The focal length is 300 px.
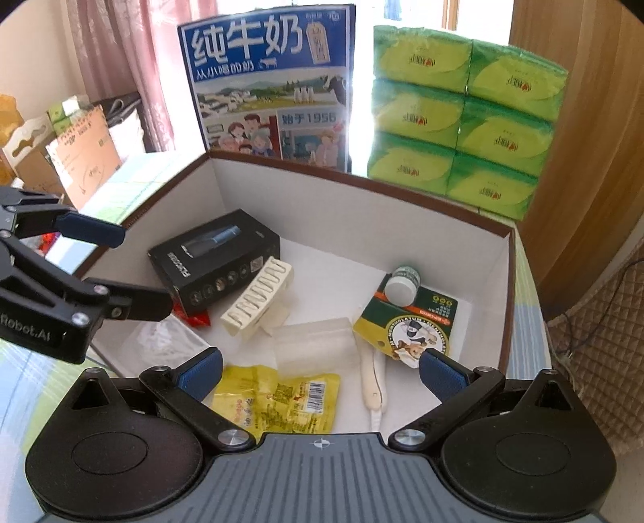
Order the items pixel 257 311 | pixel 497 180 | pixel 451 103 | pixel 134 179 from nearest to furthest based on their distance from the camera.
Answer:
pixel 257 311 < pixel 451 103 < pixel 497 180 < pixel 134 179

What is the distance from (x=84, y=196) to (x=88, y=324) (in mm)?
1260

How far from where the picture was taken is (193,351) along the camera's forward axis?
0.258 meters

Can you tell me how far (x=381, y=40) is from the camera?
303mm

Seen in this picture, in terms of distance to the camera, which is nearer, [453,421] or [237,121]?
[453,421]

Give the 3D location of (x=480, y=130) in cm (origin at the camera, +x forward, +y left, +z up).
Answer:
(33.4, -21.7, 20.1)

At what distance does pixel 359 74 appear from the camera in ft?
1.144

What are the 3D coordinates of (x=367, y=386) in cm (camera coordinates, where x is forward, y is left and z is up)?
(25.6, -4.1, -9.7)

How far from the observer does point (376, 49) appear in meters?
0.315

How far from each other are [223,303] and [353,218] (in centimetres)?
17.1

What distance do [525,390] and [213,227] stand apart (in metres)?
0.331

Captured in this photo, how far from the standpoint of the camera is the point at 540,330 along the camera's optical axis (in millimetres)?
289

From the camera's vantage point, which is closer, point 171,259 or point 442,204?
point 442,204

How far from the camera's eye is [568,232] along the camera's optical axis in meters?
0.530

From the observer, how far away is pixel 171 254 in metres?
0.291

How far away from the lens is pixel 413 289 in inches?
11.45

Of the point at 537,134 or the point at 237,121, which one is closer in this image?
the point at 537,134

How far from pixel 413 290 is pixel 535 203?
1.478 feet

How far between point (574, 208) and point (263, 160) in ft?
2.117

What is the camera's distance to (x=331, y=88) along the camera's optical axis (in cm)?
35.1

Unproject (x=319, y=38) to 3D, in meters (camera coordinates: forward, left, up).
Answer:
(0.292, 0.002, 0.303)

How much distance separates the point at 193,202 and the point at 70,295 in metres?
0.268

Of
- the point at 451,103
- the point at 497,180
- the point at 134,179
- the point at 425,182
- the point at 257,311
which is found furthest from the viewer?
the point at 134,179
